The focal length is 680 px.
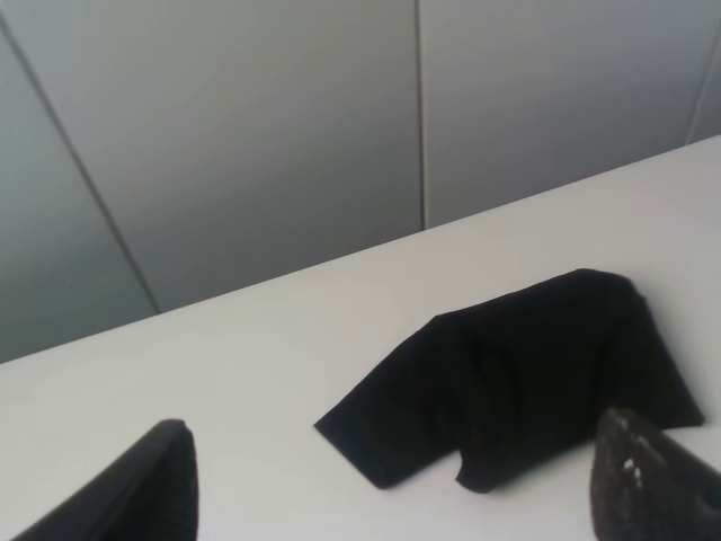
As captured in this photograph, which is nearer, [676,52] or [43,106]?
[43,106]

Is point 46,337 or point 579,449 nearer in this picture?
point 579,449

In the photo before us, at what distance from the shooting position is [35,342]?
2.630 ft

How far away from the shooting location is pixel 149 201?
2.389 ft

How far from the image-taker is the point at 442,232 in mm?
782

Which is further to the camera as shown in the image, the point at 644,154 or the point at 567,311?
the point at 644,154

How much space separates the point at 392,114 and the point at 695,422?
0.432m

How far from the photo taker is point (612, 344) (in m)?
0.639

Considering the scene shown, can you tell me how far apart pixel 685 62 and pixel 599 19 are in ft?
0.581

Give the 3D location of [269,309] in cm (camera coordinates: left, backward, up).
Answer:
(9.4, -72.0, -4.4)

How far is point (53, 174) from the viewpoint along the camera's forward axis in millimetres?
659

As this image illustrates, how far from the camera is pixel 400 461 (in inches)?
23.74

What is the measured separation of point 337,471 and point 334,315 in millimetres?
170

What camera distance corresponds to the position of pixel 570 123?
0.880m

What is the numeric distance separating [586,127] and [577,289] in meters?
0.309

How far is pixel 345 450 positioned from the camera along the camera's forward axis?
612 mm

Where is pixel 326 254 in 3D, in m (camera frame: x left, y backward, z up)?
(0.043, -0.900, 0.017)

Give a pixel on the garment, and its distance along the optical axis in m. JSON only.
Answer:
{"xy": [530, 373], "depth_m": 0.632}
